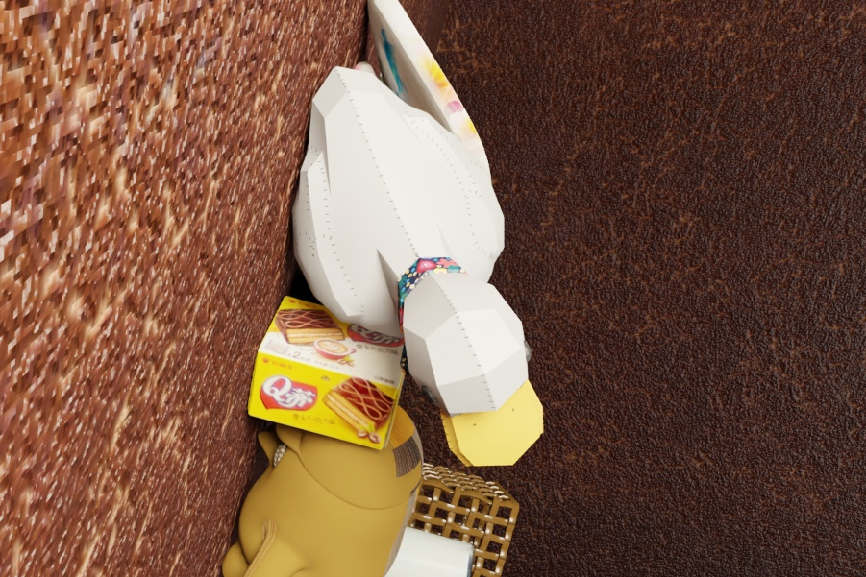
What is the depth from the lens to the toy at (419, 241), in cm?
57.5
